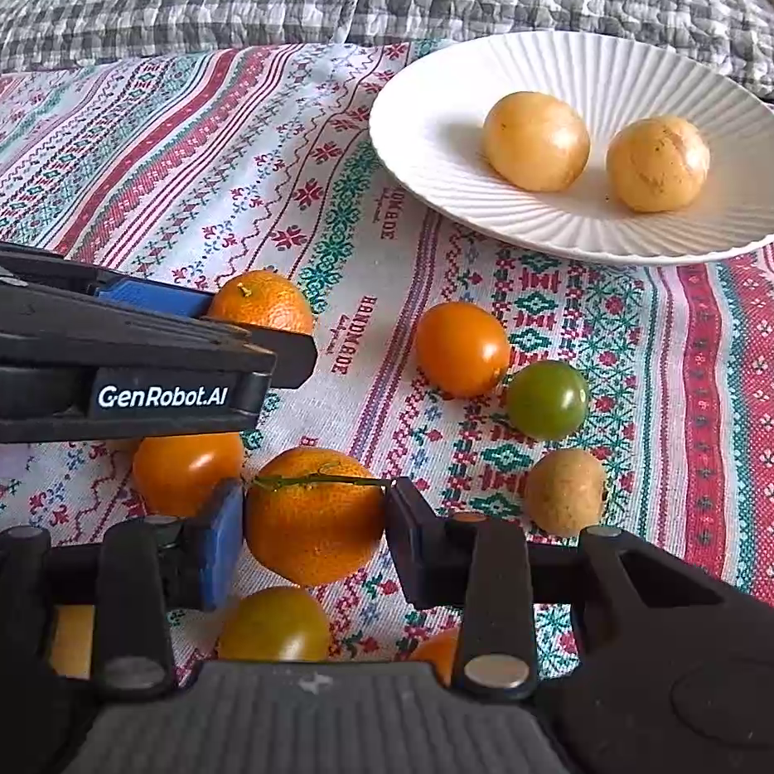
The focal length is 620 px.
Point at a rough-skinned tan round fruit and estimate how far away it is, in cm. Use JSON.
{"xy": [536, 139], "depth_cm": 24.4}
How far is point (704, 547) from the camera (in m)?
0.152
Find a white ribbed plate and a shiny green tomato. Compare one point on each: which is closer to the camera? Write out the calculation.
White ribbed plate: at (426, 117), depth ≈ 28.7 cm
Shiny green tomato: at (550, 394), depth ≈ 18.3 cm
Compare the depths: 18.3 < 28.7
Closer to the camera: shiny green tomato
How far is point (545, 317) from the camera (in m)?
0.223
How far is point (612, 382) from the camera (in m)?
0.203
